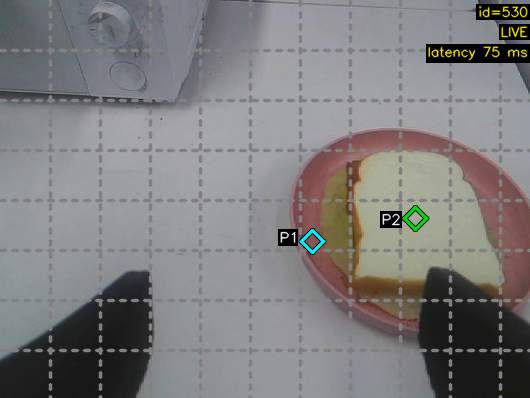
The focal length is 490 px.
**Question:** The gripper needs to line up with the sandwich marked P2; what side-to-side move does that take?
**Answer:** 105 millimeters to the right to line up with the sandwich marked P2.

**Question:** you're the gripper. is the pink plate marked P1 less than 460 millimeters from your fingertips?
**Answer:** yes

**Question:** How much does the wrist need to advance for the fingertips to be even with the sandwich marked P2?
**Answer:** 243 millimeters in the pointing direction.

